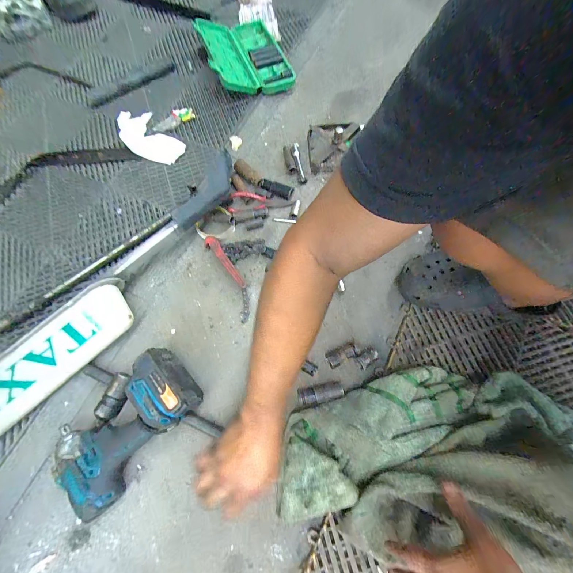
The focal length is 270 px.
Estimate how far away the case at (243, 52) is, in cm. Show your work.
Edges: (193, 21), (294, 84)
Actual size ≈ 33.1 cm
Apparent size = sqrt((294 - 193)^2 + (84 - 21)^2) = 119 px
Distance = focal length * actual size / apparent size = 270 * 33.1 / 119 = 75.1 cm
